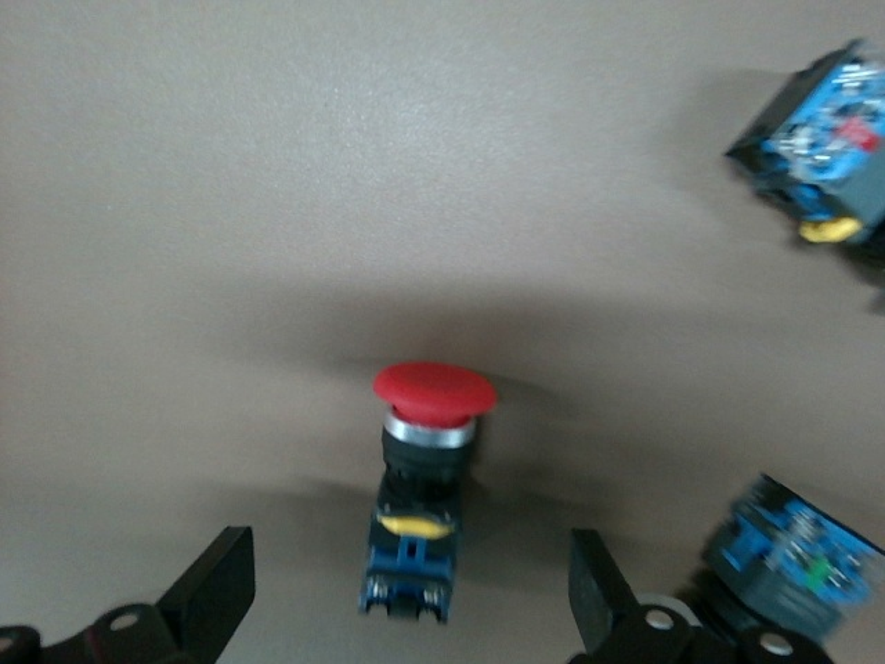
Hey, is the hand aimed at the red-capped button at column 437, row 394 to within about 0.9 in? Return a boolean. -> false
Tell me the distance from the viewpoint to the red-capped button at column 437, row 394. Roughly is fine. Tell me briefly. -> Maybe 7 in.
